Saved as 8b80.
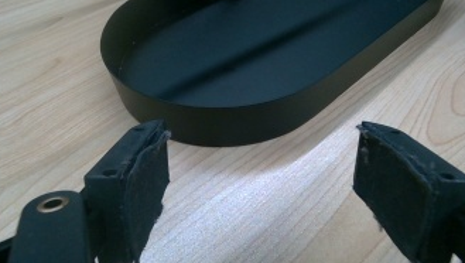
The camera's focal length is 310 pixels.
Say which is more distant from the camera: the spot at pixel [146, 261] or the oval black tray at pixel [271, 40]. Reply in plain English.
Looks like the oval black tray at pixel [271, 40].
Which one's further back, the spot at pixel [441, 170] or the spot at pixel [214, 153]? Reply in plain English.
The spot at pixel [214, 153], by depth.
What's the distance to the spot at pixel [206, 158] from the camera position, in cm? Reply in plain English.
About 16.2cm.
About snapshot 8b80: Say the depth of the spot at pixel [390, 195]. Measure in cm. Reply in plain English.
Roughly 8.1cm from the viewpoint.
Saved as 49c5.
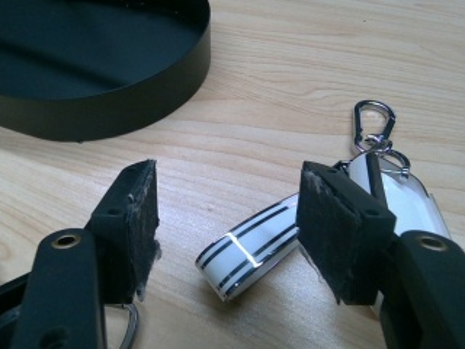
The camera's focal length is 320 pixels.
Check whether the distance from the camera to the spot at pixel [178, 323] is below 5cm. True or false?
false
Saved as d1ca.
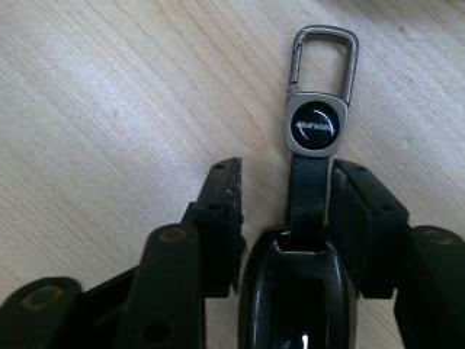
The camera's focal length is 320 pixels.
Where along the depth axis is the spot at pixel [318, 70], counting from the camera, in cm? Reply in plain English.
The depth is 10.6cm.
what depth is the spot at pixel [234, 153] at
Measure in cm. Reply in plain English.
Its depth is about 11.4cm.
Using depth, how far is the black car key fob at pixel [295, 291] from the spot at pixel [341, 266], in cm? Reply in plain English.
roughly 1.4cm
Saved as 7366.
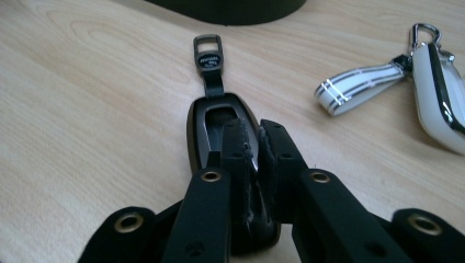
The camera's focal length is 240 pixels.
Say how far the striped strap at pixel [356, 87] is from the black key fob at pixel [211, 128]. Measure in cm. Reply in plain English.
Roughly 8.8cm.
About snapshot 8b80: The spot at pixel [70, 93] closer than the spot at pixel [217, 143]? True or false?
false
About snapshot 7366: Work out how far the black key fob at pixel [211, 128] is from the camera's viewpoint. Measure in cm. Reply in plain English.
Looks like 13.2cm.
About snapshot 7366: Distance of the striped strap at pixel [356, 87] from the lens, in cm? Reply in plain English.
13.9cm from the camera.
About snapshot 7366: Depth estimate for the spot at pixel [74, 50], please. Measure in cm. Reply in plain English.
About 18.3cm.
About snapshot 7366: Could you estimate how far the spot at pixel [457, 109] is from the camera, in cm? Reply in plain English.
That's 12.4cm.
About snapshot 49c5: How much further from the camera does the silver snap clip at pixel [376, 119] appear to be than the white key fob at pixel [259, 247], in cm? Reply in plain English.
Close to 7.1cm.
